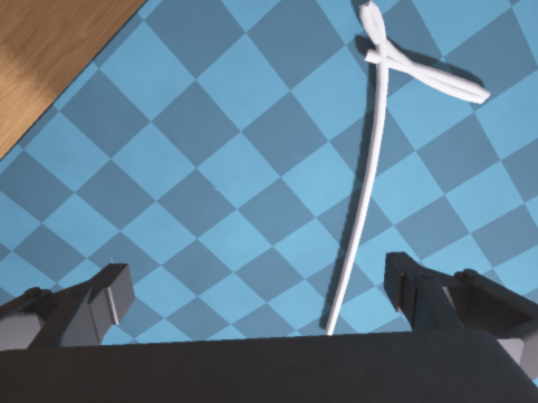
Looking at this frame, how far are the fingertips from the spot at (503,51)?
18.6 cm

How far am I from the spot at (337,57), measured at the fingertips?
13.2 cm

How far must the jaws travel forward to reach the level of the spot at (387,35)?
8.4 cm

